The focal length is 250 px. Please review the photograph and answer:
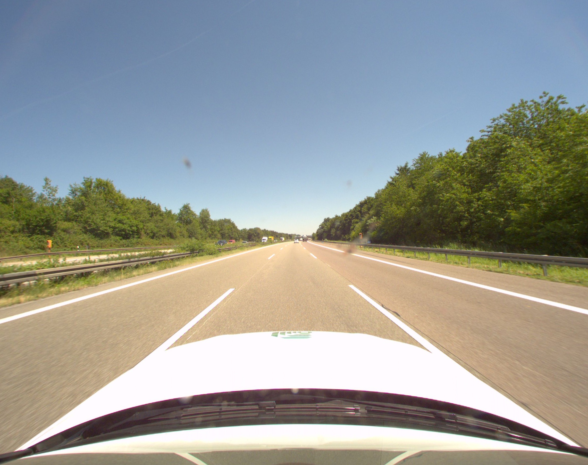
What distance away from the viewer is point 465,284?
8.07 metres

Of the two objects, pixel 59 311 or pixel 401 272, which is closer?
pixel 59 311

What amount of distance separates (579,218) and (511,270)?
17.0 ft

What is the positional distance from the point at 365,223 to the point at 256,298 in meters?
52.0

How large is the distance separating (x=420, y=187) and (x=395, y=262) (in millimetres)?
19096

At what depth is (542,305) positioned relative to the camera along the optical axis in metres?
5.47

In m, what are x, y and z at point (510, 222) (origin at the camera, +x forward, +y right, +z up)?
(16.86, 14.24, 0.64)

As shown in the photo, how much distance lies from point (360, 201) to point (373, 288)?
224 ft

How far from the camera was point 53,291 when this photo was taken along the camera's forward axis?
746 cm

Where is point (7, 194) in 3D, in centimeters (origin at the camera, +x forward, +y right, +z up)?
(4138, -4878, 633)

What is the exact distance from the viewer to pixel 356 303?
5673 mm

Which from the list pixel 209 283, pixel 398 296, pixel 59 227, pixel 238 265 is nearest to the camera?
pixel 398 296

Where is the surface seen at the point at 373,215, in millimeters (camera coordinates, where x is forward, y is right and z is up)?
(56213, 17634, 3644)

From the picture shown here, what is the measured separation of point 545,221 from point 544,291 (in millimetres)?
10501

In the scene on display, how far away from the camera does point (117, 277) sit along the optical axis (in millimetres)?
9898

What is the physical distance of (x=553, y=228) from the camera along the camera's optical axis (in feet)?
42.8

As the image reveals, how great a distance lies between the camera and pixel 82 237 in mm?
37229

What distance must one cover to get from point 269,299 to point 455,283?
20.0ft

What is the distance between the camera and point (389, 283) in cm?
818

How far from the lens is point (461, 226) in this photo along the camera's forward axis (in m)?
21.1

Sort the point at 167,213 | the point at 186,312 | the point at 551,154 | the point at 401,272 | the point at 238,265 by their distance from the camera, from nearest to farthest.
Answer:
the point at 186,312 < the point at 401,272 < the point at 238,265 < the point at 551,154 < the point at 167,213

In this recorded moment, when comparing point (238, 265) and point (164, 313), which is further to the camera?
point (238, 265)
